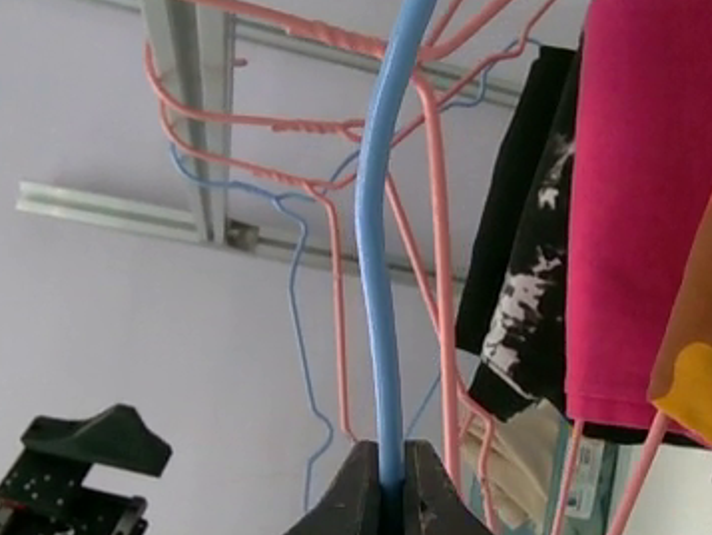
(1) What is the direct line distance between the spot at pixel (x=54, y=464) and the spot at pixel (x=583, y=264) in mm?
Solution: 373
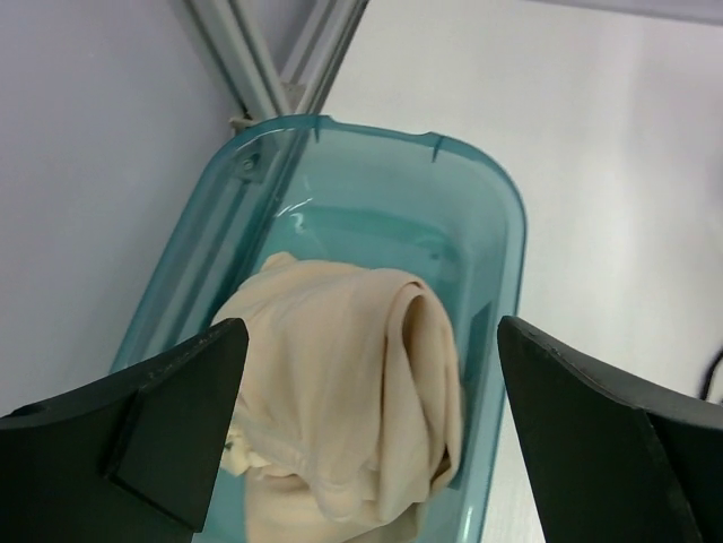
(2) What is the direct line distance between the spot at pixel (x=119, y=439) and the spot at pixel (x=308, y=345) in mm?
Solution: 154
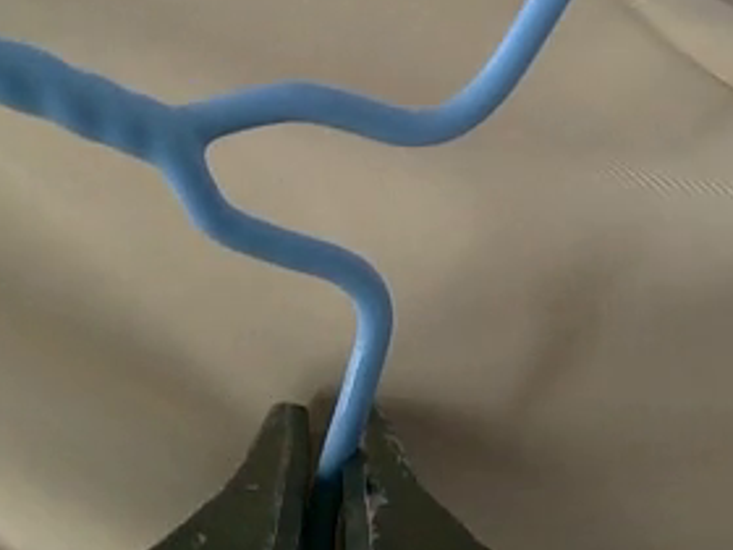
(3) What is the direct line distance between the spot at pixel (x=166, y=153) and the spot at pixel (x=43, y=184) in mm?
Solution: 65
